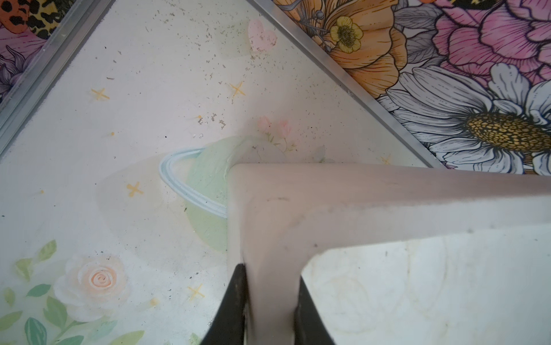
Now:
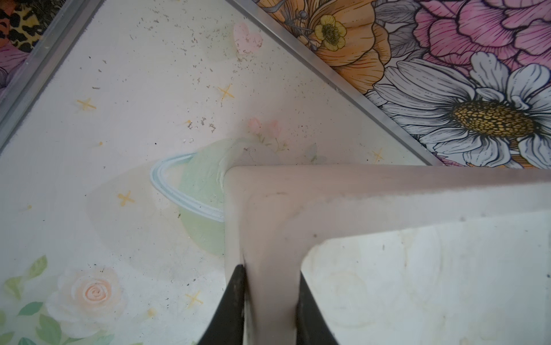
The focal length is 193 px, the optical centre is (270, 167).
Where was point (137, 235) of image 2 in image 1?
[143, 226]
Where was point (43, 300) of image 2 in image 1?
[51, 282]
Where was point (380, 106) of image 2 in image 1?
[392, 111]
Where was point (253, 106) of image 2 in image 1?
[264, 105]
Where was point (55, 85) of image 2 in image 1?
[70, 73]
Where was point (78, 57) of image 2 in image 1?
[94, 47]
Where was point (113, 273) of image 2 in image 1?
[119, 261]
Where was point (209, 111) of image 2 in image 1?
[219, 107]
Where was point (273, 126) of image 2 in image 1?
[282, 126]
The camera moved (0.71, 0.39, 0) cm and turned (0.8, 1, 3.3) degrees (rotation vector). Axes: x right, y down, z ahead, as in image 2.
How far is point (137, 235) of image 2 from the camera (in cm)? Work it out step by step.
In image 1: (143, 226)
Lens distortion: small
Without the rotation = (143, 226) rotated by (-0.8, -1, -3.3) degrees = (141, 237)
Disparity in x = 141 - 137 = 4 px, too small to triangulate
Depth ~ 29.2 cm
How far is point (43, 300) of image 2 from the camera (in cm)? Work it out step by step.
In image 1: (51, 282)
Lens distortion: small, but non-square pixels can throw off triangulation
Depth ~ 26.6 cm
